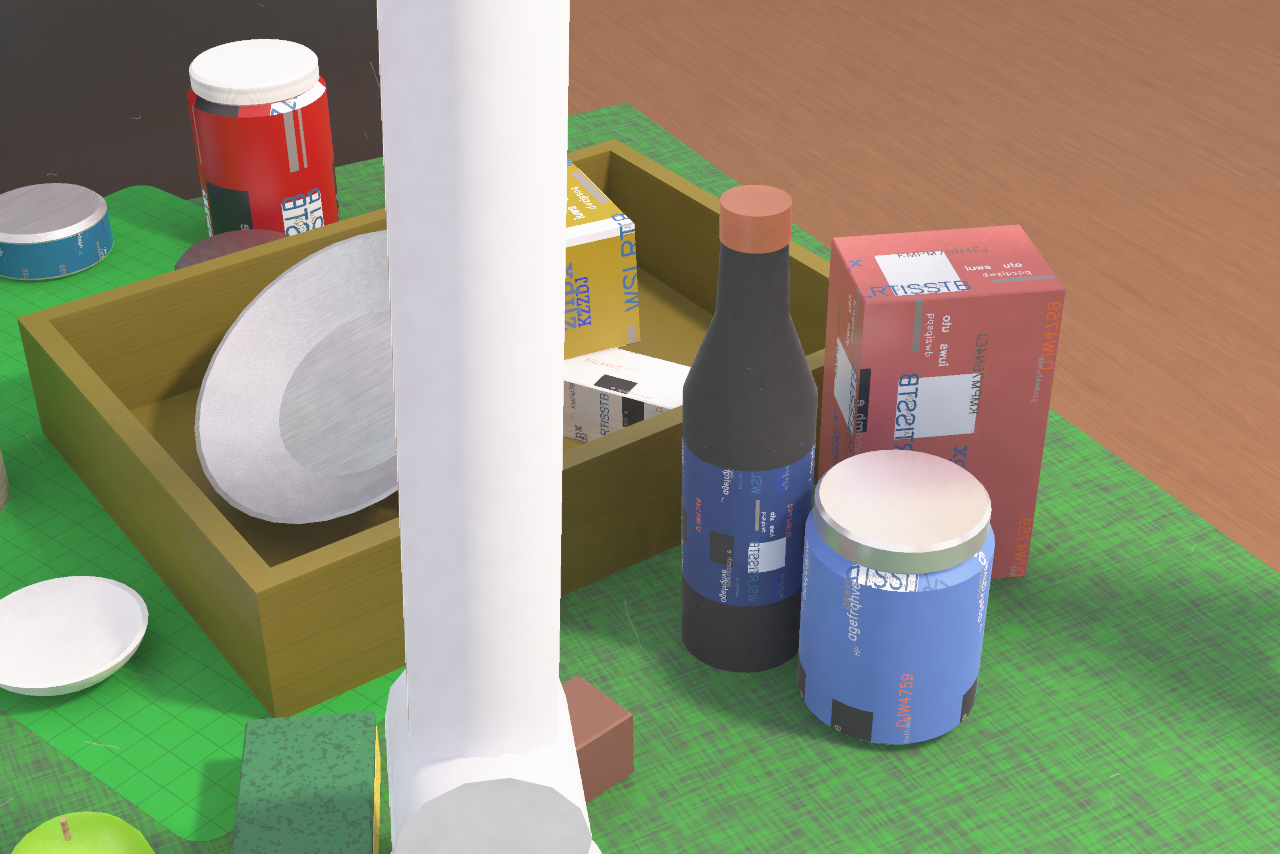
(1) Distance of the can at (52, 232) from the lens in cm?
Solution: ~115.9cm
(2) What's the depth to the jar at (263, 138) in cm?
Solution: ~114.9cm
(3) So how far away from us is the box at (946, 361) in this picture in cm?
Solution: ~82.9cm
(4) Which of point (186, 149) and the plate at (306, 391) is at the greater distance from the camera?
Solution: point (186, 149)
